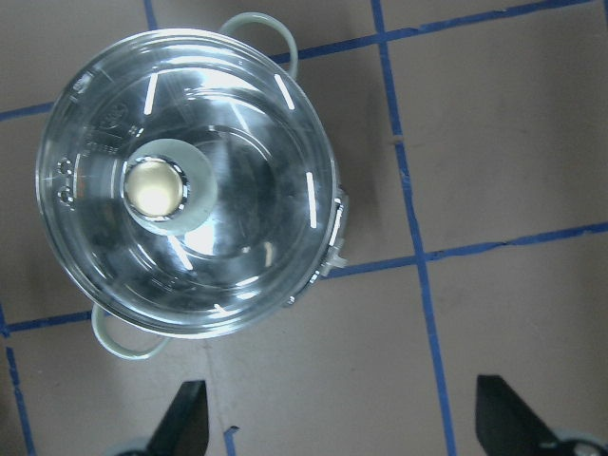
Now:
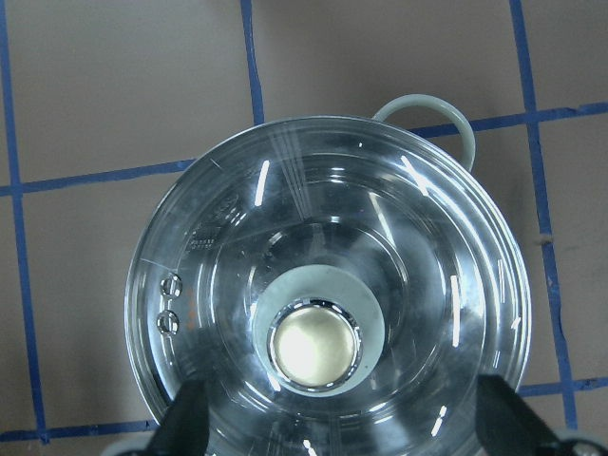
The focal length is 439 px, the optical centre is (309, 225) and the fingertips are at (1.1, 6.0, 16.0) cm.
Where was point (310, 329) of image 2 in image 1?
[151, 175]
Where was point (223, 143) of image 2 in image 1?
[103, 52]
